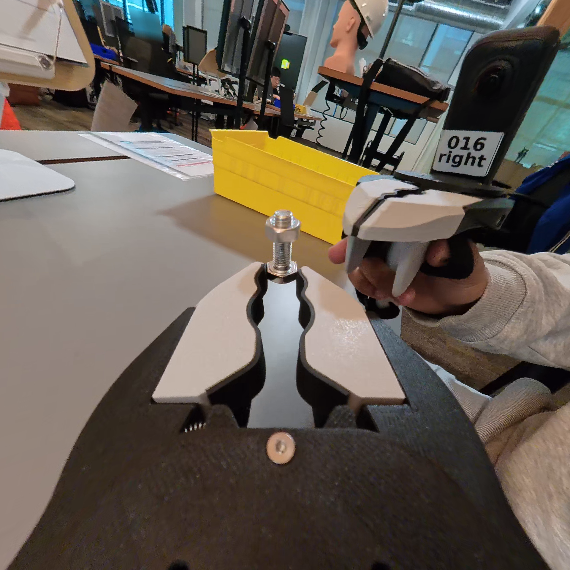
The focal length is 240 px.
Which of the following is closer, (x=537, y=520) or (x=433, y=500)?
(x=433, y=500)

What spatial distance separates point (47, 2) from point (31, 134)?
1.000 feet

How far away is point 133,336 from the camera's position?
193 mm

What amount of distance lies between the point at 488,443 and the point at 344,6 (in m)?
1.94

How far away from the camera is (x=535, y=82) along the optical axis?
140mm

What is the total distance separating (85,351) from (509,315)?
15.32 inches

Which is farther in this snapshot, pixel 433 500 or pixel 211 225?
pixel 211 225

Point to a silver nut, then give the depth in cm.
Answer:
(283, 230), 11.4 cm

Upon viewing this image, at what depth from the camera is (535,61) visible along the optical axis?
0.14 m

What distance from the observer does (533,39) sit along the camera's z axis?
13.2 cm

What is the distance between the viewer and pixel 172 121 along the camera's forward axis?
13.950ft

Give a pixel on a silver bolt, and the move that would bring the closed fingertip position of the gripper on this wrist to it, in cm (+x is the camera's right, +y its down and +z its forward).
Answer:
(281, 251), offset (0.0, -0.8, -2.0)

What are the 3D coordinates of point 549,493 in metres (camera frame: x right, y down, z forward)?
(0.186, 0.147, 0.168)

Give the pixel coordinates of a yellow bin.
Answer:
(277, 179)

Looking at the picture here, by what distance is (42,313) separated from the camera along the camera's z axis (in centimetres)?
18.9

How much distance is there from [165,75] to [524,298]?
3861 mm

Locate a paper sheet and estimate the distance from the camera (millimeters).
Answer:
(160, 151), 576 millimeters

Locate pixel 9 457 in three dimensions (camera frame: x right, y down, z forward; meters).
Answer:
(-0.143, 0.089, 0.124)

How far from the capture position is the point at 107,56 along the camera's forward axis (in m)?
3.30

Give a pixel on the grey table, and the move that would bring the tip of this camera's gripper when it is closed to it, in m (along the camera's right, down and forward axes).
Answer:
[108,246], offset (-0.197, -0.033, 0.124)

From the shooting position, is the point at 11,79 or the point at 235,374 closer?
the point at 235,374

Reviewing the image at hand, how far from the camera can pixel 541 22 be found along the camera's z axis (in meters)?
1.76
